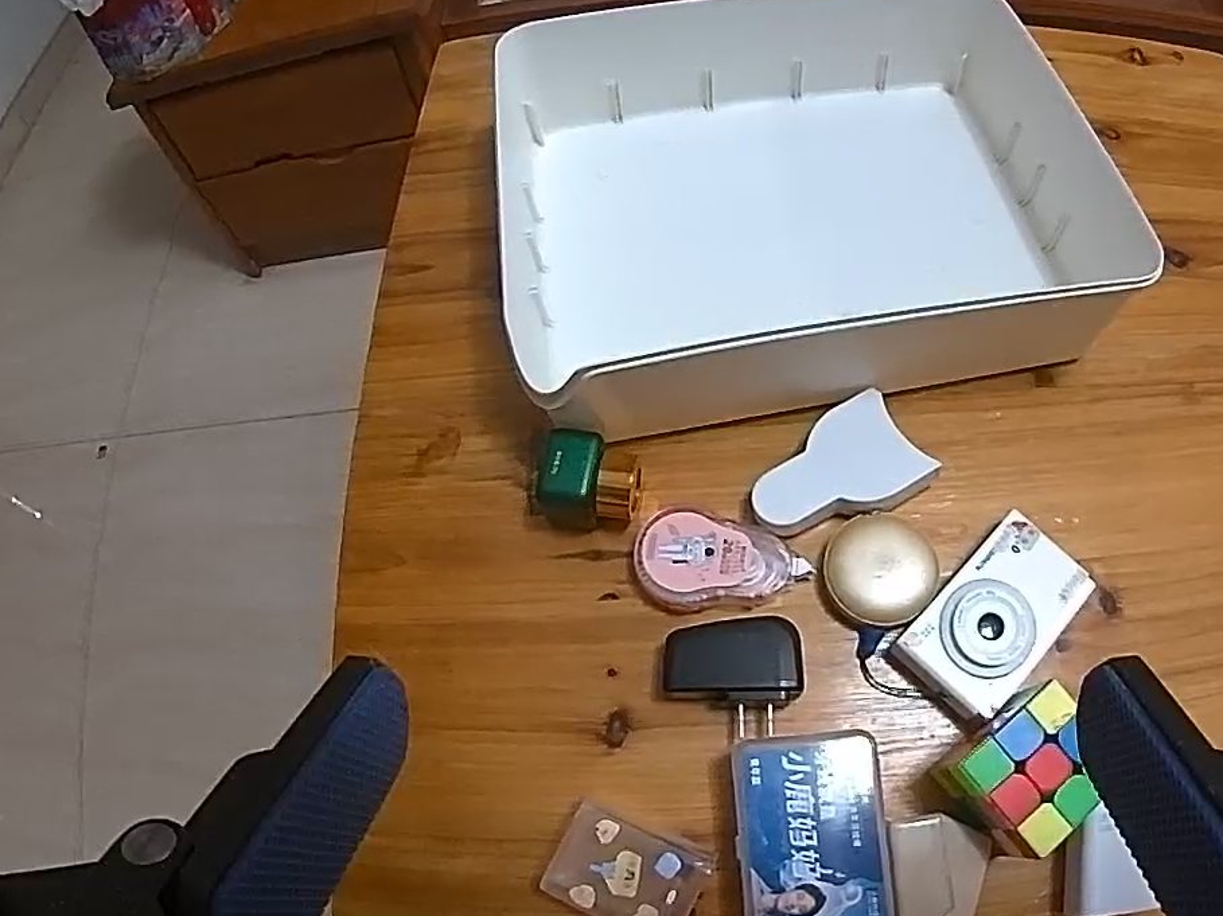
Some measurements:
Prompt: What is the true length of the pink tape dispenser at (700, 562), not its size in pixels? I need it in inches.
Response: Somewhere around 3.0 inches.

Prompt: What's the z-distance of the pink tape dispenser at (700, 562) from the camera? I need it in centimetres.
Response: Maybe 40.3 centimetres.

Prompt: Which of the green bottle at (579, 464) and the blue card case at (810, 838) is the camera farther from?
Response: The green bottle sits farther back.

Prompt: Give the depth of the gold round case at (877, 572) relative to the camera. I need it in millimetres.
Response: The camera is 403 millimetres from the gold round case at (877, 572).

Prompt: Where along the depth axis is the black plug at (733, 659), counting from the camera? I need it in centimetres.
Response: 37.9 centimetres, roughly.

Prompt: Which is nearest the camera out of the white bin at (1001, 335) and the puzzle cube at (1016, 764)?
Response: Closer: the puzzle cube

